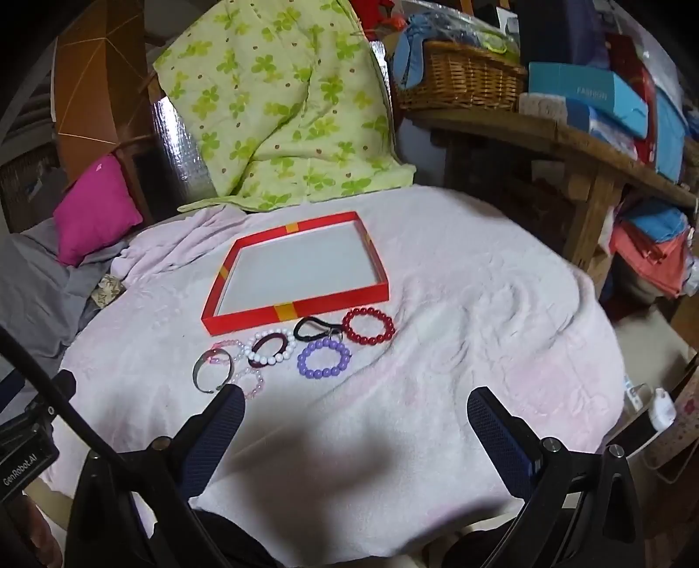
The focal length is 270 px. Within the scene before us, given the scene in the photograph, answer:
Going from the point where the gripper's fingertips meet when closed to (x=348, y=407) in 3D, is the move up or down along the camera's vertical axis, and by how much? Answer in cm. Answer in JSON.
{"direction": "down", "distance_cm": 6.1}

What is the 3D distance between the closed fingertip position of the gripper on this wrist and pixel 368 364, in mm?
157

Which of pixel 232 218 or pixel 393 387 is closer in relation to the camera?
pixel 393 387

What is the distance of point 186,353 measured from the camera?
33.8 cm

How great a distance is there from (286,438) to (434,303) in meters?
0.24

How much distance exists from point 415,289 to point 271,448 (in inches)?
10.90

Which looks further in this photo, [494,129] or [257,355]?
[494,129]

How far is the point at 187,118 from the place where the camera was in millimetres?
714

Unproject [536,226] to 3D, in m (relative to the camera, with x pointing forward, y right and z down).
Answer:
(0.708, 0.600, -0.271)

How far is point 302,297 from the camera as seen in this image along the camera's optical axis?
0.38m

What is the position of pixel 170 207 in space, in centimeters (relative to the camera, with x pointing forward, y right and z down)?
(95.9, -84.8, -46.4)

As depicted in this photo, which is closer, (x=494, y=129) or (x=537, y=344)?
(x=537, y=344)

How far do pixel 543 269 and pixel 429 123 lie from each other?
70.0 centimetres

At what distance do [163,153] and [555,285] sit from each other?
1415 millimetres

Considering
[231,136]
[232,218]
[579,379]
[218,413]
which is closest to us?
[218,413]

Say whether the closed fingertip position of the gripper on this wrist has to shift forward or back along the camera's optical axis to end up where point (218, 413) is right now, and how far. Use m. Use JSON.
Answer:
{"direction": "back", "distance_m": 0.049}

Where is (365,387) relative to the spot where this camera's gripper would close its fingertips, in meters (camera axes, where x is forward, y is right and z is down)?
(0.133, 0.010, 0.043)

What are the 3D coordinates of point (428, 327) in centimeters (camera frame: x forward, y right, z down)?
(31.4, 8.9, 2.3)

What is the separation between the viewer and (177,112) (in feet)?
2.27

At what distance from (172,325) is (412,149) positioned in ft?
3.62

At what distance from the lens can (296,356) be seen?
30.8cm

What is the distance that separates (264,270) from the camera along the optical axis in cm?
45.8

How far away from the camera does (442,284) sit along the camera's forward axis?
378mm

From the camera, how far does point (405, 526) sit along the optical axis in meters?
0.17

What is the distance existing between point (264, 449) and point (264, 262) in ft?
1.14

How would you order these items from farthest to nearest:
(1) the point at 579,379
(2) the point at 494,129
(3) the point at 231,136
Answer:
(3) the point at 231,136
(2) the point at 494,129
(1) the point at 579,379

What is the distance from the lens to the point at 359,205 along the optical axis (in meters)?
0.67
